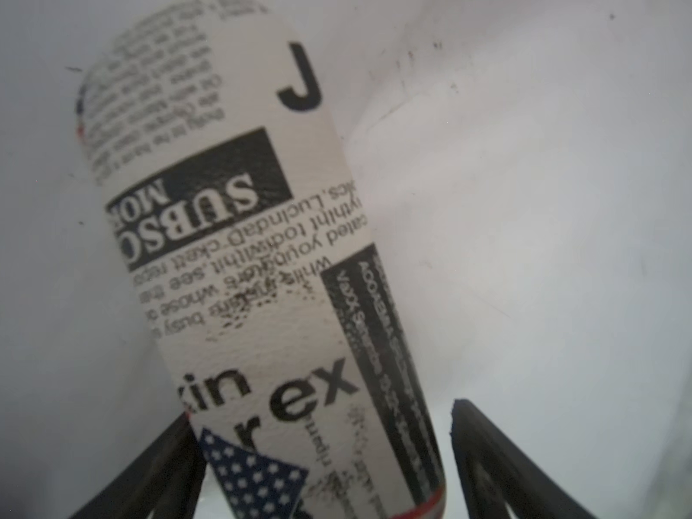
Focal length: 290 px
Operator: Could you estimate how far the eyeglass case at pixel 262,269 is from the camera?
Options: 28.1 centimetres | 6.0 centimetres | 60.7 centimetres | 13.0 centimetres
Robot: 6.0 centimetres
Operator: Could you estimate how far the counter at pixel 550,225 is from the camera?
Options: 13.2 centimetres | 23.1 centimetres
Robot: 13.2 centimetres
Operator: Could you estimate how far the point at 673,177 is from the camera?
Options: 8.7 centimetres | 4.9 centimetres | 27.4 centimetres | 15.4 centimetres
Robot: 15.4 centimetres
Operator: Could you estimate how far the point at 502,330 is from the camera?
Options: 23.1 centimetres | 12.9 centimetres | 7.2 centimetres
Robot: 12.9 centimetres
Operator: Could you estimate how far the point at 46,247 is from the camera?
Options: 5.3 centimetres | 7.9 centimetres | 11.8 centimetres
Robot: 7.9 centimetres
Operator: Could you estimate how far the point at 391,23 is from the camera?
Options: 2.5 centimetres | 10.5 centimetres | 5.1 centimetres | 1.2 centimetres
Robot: 10.5 centimetres
